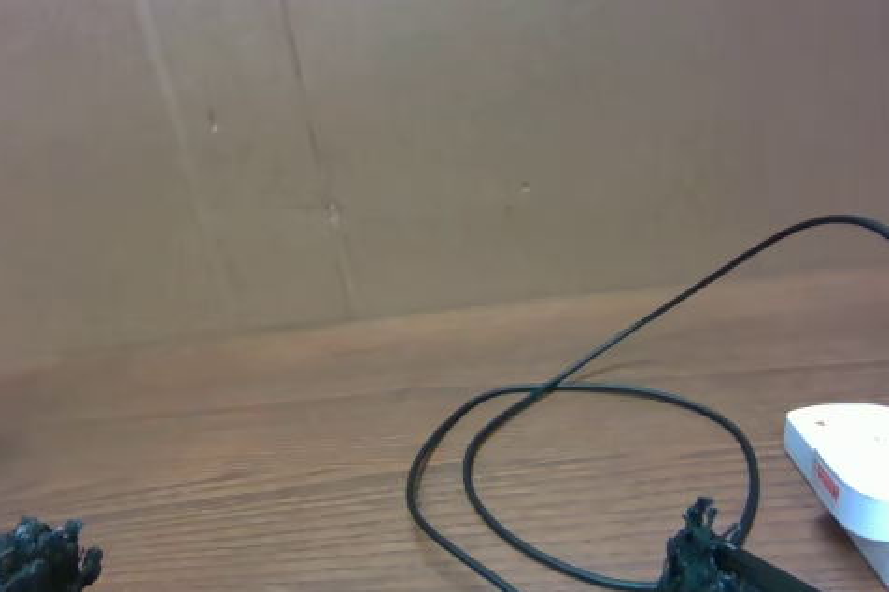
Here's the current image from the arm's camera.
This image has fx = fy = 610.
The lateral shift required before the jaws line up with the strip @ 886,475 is twenty-two centimetres to the right.
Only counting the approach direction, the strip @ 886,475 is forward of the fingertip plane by fourteen centimetres.
